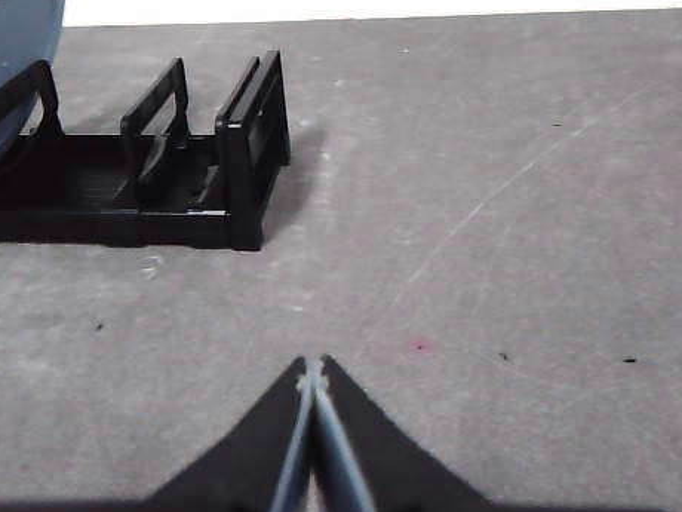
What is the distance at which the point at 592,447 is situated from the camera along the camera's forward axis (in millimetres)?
263

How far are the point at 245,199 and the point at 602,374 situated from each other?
200mm

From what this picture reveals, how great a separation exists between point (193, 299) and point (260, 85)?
0.434ft

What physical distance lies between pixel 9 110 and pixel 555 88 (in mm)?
408

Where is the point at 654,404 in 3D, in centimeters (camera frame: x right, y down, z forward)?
(12.7, 6.0, 27.9)

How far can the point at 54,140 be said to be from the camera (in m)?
0.467

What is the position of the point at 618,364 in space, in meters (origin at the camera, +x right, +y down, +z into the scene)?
(0.120, 0.047, 0.297)

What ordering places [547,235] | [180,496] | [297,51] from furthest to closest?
1. [297,51]
2. [547,235]
3. [180,496]

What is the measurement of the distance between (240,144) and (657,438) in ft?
0.764

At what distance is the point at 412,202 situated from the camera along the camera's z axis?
1.372 ft

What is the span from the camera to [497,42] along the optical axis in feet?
2.137

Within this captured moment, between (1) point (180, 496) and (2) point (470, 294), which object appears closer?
(1) point (180, 496)

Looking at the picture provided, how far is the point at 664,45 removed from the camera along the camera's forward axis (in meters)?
0.616

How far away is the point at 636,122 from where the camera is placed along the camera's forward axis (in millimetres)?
492

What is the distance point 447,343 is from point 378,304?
0.042m

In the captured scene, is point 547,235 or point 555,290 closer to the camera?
point 555,290

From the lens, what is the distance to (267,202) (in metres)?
0.425

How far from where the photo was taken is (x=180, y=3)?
30.13 inches

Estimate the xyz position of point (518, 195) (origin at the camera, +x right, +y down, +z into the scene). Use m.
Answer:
(0.109, -0.038, 0.418)

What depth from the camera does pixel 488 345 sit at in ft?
1.020

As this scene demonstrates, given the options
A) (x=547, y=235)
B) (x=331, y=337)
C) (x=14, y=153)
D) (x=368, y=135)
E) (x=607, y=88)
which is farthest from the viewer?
(x=607, y=88)

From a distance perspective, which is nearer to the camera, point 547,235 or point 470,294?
point 470,294

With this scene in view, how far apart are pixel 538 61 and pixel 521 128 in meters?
0.143
